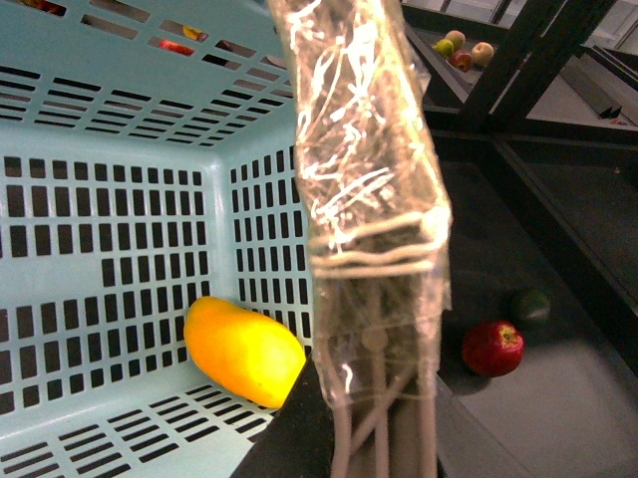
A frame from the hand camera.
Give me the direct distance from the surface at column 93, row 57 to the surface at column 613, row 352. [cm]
87.3
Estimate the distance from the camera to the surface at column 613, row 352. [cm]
71.1
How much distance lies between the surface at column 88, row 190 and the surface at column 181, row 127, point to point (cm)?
8.8
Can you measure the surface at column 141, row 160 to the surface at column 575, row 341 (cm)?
75.0
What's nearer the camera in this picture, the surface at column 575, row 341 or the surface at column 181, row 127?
surface at column 181, row 127
